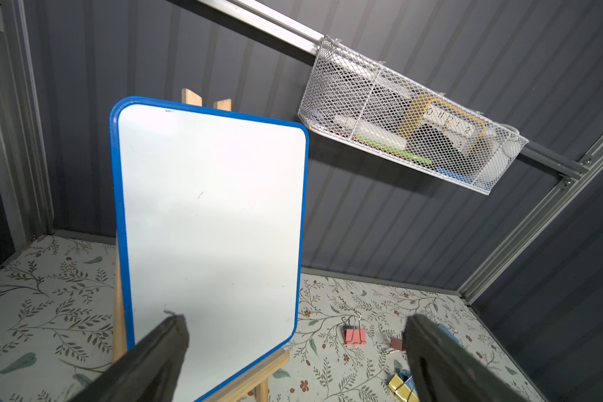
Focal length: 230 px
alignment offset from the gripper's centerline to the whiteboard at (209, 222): left 3.3 in and down 1.7 in
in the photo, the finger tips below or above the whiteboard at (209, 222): below
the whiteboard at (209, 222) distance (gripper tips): 6.6 in
